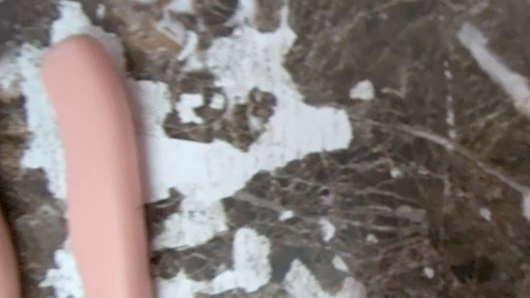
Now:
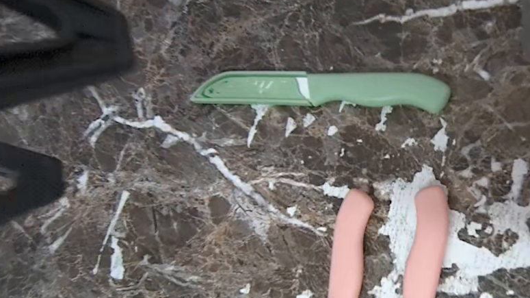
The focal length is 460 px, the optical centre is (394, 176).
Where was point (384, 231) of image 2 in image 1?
[32, 160]
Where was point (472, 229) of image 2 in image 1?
[188, 109]
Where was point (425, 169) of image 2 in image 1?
[68, 10]
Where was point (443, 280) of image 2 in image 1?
[160, 226]
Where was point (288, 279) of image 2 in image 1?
out of view
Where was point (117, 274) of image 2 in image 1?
out of view
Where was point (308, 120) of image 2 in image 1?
out of view
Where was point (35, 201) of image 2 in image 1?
out of view
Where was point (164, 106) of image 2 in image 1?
out of view
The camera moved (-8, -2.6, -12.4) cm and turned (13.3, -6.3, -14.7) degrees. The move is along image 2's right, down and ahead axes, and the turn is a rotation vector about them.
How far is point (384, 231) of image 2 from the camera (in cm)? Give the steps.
In image 1: (32, 160)
Lens distortion: small
Corrected for the turn = (32, 160) rotated by (-13.3, 6.3, 14.7) degrees = (110, 185)
Disparity in x = 110 − 384 = -274 px
Pixels from centre = 110 − 394 = -284 px
Depth = (focal length × move right − pixels from centre × move ahead) / disparity = (460 × (-8) − (-284) × (-12.4)) / (-274) = (-3680 − 3521.6) / (-274) = -7201.6 / (-274) = 26.3 cm
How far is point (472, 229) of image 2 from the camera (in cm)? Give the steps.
In image 1: (188, 109)
Lens distortion: small
Corrected for the turn = (188, 109) rotated by (-13.3, 6.3, 14.7) degrees = (258, 175)
Disparity in x = 258 − 472 = -214 px
Pixels from centre = 258 − 394 = -136 px
Depth = (focal length × move right − pixels from centre × move ahead) / disparity = (460 × (-8) − (-136) × (-12.4)) / (-214) = (-3680 − 1686.4) / (-214) = -5366.4 / (-214) = 25.1 cm
